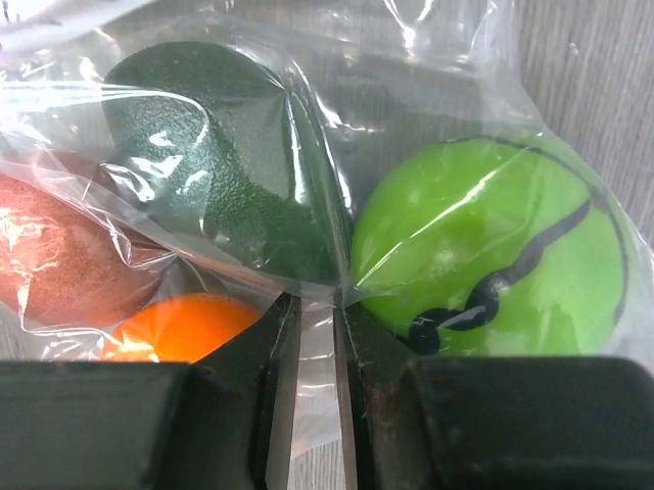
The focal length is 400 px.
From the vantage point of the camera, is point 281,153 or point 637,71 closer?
point 281,153

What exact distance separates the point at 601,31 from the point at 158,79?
0.530 ft

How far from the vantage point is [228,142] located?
124 millimetres

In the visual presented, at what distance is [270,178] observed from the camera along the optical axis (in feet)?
0.412

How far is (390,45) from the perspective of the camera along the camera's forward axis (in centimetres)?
15.1

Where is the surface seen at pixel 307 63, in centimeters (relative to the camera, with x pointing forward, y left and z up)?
(15.1, 0.5, 7.0)

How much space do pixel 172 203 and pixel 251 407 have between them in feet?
0.282

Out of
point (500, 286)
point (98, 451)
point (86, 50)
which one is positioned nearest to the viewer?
point (98, 451)

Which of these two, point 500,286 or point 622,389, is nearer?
point 622,389

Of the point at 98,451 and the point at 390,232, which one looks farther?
the point at 390,232

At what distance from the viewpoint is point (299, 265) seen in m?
0.127

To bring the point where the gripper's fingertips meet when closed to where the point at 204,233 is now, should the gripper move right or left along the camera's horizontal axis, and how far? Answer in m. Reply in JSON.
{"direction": "left", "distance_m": 0.034}

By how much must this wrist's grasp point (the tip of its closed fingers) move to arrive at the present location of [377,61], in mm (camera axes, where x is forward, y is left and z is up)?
(3, -24, 89)

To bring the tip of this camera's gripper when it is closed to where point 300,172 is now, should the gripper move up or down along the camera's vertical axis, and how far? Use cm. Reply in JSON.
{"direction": "up", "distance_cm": 4.3}

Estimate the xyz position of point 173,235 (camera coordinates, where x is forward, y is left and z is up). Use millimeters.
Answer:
(128, 47, 5)

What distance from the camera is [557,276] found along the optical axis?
12.4cm

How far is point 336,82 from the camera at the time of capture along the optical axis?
0.154m

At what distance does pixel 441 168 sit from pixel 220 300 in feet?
0.292

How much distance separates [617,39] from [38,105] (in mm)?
218

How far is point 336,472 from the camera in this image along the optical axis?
22.6 cm

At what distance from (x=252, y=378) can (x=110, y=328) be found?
0.325 feet

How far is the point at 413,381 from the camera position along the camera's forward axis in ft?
0.123

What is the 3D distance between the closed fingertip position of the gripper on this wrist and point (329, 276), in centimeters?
2.4

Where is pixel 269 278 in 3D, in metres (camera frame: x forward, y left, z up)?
(0.129, 0.017, -0.009)

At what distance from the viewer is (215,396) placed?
0.146ft

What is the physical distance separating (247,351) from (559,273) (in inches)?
3.91

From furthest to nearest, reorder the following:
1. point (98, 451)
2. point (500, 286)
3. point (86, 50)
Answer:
point (86, 50), point (500, 286), point (98, 451)
